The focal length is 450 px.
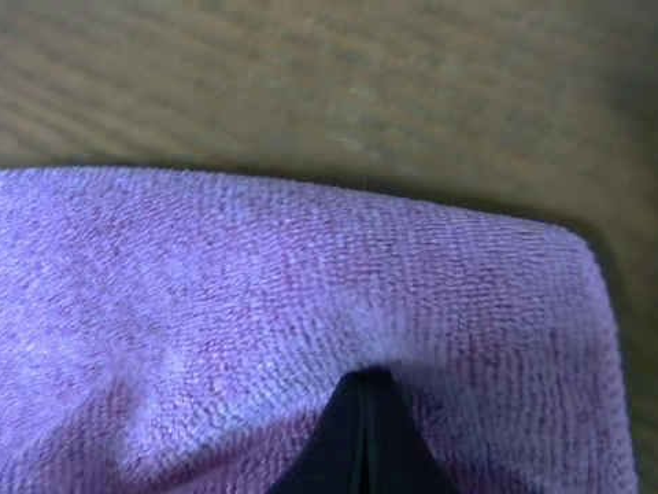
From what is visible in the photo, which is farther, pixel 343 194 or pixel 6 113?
pixel 6 113

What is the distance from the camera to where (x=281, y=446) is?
0.094m

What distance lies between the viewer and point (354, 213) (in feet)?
0.307

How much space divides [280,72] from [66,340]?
0.080m

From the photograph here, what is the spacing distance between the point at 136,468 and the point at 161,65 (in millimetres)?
96

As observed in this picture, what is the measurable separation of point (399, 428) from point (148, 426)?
0.059 meters

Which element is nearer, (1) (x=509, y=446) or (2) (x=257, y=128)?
(1) (x=509, y=446)

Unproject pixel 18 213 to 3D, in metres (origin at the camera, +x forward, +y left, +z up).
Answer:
(0.112, 0.074, 0.008)

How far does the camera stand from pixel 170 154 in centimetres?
11.5

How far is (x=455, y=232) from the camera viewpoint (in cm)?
8.9

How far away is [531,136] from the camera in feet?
0.317

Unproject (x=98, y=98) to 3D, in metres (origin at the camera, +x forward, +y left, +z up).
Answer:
(0.121, 0.060, 0.039)

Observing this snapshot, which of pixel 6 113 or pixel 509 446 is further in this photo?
pixel 6 113

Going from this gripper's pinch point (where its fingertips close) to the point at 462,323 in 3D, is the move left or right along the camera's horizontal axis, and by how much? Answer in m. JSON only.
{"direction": "right", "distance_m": 0.019}

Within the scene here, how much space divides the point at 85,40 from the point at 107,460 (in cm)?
10.5

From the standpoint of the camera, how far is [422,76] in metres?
0.103

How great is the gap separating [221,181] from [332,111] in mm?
31

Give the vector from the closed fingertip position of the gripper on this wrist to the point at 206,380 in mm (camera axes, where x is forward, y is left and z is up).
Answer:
(2, 33, 6)

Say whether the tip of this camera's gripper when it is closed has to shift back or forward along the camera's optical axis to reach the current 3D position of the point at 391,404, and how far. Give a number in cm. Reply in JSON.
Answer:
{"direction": "back", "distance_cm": 1.7}

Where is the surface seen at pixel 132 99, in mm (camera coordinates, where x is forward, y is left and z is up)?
(118, 50, 38)

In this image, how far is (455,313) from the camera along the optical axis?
3.44 inches

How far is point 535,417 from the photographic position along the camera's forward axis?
0.084 m

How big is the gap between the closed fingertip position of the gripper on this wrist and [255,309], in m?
0.031

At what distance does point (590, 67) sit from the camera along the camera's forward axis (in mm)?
95

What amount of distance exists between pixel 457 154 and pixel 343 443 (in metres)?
0.066
